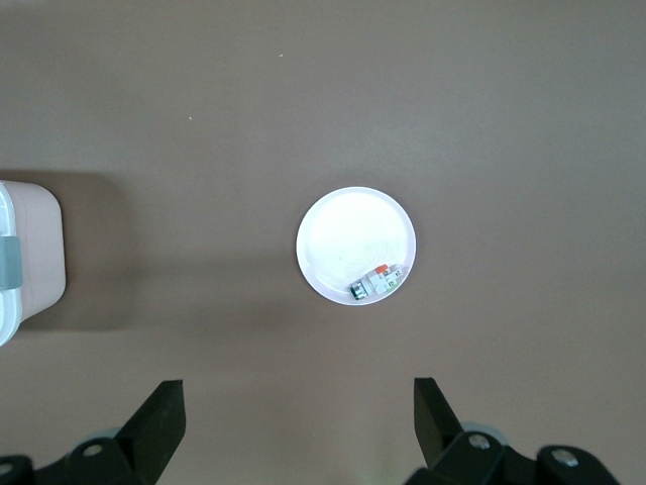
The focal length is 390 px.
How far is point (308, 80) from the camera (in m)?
0.594
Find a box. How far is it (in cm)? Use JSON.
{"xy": [28, 258], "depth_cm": 51.5}
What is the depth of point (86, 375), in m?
0.650
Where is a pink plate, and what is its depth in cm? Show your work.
Position in the image: (343, 232)
Edge pixels: (296, 246), (416, 246)
Span in the image = 416 - 296 = 120 px
True span: about 18.8 cm
Depth = focal length * true span / span in the image = 390 * 18.8 / 120 = 61.1 cm
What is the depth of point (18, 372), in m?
0.650
